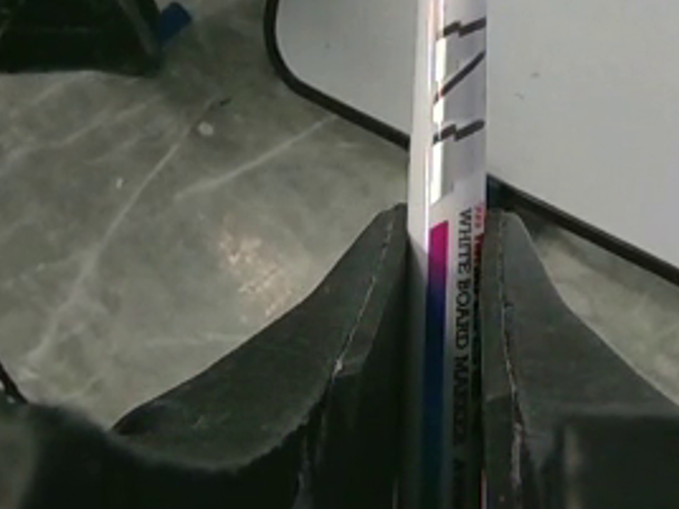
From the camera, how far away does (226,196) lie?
429 mm

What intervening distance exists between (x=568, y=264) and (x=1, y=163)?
0.27 metres

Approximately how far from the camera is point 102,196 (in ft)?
1.50

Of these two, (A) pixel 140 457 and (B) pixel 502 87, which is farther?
(B) pixel 502 87

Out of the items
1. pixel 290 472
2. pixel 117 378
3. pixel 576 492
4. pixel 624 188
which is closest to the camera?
pixel 576 492

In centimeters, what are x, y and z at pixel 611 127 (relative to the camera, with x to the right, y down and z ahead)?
(8.9, -4.1, 31.5)

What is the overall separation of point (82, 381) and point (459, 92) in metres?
0.34

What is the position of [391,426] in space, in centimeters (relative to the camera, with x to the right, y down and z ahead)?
(0.6, 1.9, 11.7)

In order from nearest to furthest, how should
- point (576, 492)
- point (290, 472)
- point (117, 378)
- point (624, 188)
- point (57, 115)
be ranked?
1. point (576, 492)
2. point (290, 472)
3. point (624, 188)
4. point (117, 378)
5. point (57, 115)

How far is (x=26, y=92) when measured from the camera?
48.7cm

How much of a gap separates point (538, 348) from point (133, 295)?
14.11 inches

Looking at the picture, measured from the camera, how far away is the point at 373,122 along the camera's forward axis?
14.81 inches

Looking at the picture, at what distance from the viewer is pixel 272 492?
0.06m

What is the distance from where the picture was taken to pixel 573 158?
329mm

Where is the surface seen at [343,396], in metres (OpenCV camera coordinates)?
(0.001, 0.012, 0.087)

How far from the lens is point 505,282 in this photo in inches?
4.59

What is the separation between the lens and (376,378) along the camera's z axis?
10.3 cm

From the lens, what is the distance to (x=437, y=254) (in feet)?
0.41

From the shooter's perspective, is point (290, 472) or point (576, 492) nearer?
point (576, 492)

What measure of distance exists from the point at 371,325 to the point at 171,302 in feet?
1.09

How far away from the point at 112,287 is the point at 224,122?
84mm

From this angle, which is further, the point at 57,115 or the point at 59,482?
the point at 57,115
